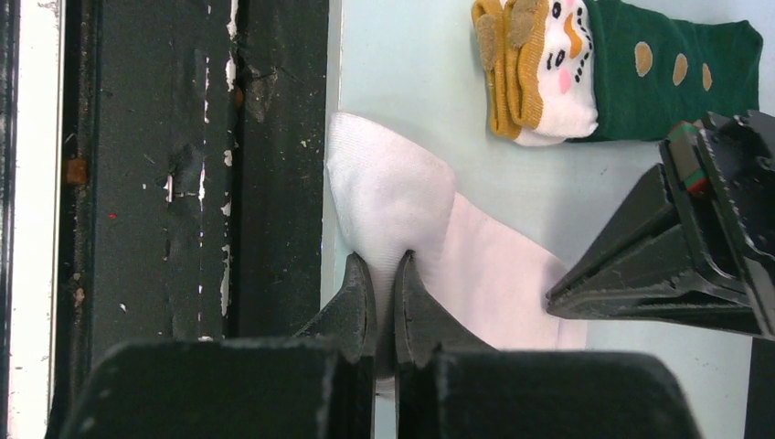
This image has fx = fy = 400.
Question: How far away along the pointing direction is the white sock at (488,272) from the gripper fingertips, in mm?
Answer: 18 mm

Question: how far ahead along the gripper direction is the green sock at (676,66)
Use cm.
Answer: 14.5 cm

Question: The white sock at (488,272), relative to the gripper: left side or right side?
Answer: right

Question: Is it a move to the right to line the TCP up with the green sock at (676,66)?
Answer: yes

